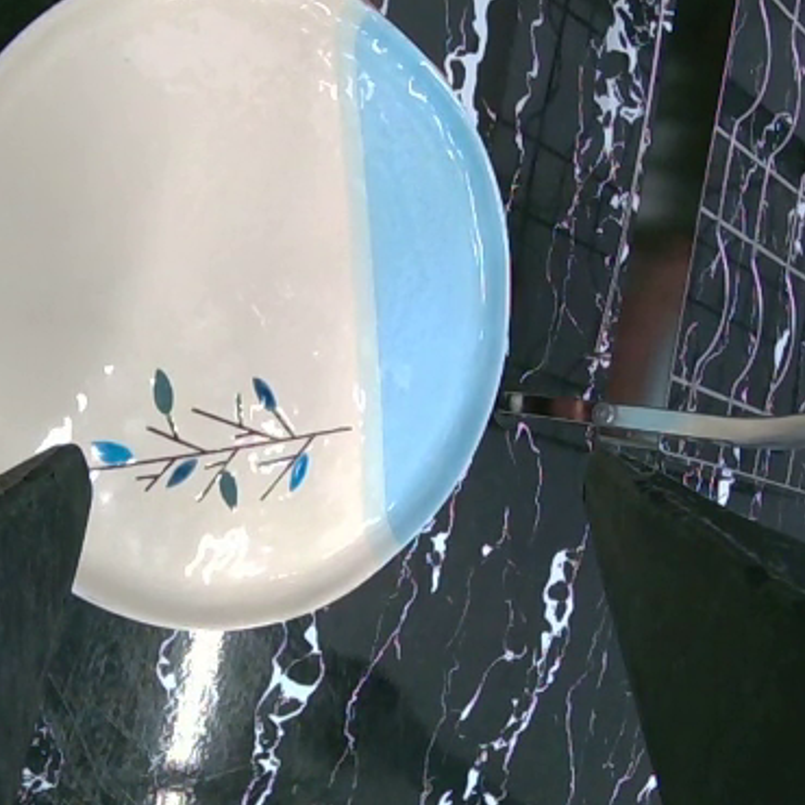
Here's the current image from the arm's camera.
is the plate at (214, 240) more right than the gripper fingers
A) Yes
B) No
B)
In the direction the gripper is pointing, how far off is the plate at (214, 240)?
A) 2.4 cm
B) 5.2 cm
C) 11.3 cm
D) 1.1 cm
C)
